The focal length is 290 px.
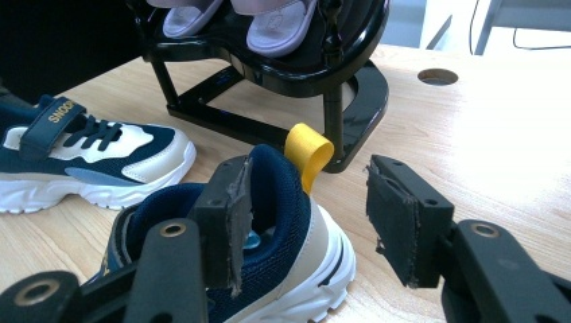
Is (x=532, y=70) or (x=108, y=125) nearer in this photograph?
(x=108, y=125)

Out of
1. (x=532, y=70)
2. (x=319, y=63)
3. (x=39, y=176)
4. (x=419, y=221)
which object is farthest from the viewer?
(x=532, y=70)

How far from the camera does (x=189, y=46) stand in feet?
0.957

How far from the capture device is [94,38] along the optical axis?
1.884 ft

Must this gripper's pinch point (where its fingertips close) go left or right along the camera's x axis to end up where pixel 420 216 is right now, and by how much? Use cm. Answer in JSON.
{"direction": "right", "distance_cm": 2.5}

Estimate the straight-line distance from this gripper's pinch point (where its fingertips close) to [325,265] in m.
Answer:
0.083

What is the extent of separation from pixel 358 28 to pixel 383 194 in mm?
173

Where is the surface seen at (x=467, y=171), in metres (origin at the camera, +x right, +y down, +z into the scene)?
(0.166, 0.009, 0.262)

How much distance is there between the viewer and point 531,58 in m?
0.393

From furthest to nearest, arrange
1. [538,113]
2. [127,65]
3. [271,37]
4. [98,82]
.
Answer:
[127,65]
[98,82]
[538,113]
[271,37]

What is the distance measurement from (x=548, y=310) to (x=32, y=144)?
0.335m

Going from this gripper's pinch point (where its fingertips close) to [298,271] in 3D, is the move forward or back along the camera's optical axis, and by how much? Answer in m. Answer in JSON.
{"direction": "forward", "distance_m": 0.046}

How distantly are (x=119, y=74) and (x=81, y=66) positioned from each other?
96mm

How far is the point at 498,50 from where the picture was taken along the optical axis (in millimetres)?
1696

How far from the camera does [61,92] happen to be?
21.64 inches

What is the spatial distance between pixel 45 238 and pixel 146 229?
0.190 meters

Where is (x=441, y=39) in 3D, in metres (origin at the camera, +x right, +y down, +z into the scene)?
(1.000, -0.780, 1.850)

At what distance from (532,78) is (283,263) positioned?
40.4cm

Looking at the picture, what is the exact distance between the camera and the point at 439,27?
1.782 meters

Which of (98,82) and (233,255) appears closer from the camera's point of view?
(233,255)

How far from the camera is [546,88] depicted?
341 mm

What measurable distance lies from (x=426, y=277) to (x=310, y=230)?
0.267 feet

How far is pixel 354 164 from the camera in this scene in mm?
287

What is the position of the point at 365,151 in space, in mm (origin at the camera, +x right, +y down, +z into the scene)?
(83, -11, 300)

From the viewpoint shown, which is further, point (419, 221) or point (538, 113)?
point (538, 113)

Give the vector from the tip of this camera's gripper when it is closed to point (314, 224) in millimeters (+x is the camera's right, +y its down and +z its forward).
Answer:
(8, 26, 49)

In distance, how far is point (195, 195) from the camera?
6.72 inches
